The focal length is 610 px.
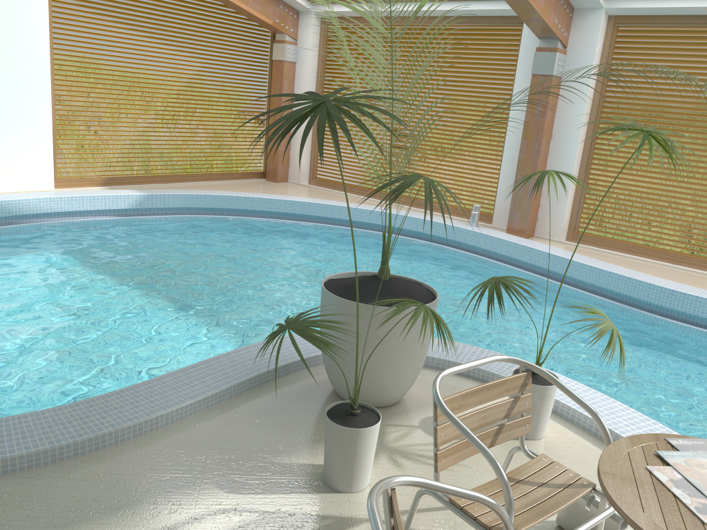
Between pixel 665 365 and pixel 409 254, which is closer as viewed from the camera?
pixel 665 365

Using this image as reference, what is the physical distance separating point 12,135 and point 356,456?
24.5ft

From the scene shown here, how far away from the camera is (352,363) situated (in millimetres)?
3255

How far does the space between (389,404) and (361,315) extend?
24.1 inches

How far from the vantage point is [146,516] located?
240 centimetres

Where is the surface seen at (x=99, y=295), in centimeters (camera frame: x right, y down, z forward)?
(-228, 27, 550)

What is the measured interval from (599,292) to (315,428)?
498 cm

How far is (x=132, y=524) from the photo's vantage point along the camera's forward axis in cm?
235

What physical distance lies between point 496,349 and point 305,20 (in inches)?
311

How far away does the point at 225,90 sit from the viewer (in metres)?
11.0

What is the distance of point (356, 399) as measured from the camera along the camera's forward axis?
2649mm

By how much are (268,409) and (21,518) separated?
1274 millimetres

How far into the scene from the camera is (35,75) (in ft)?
26.5

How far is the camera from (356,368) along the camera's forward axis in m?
2.61

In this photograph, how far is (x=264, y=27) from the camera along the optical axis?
35.4 ft

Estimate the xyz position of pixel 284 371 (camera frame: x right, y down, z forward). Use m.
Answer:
(-0.41, 0.64, 3.69)

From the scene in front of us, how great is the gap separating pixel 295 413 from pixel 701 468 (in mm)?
2029

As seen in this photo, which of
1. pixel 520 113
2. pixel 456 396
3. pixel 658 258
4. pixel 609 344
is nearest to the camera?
pixel 456 396

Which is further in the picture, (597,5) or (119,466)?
(597,5)

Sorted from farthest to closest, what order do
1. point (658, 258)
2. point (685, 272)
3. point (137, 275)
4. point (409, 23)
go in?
point (658, 258) → point (685, 272) → point (137, 275) → point (409, 23)

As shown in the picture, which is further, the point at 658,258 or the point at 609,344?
the point at 658,258

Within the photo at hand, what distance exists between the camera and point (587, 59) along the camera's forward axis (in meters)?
7.95

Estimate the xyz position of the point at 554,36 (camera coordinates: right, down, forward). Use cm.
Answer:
(256, -292, 781)
